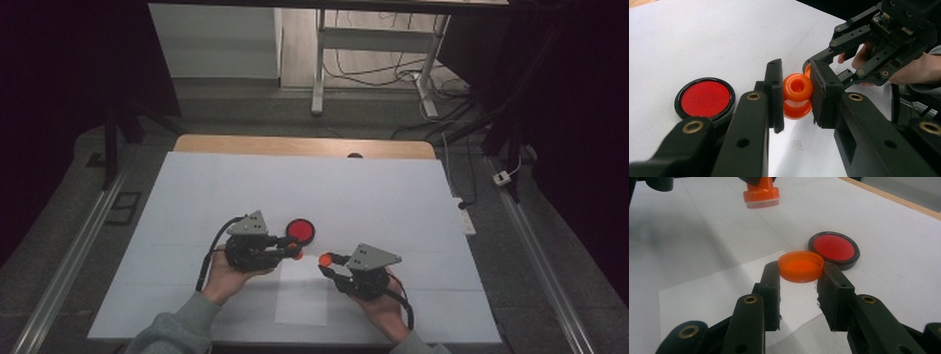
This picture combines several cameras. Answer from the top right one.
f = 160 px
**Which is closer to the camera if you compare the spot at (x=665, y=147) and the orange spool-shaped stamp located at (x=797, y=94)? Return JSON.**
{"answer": "spot at (x=665, y=147)"}

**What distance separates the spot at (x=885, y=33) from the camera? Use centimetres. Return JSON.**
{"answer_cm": 16.7}

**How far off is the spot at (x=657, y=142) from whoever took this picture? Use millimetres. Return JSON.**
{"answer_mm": 165}

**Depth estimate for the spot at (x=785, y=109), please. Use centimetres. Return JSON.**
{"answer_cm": 10.4}

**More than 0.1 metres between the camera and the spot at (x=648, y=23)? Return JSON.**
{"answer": true}

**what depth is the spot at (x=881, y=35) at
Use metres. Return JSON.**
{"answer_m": 0.173}

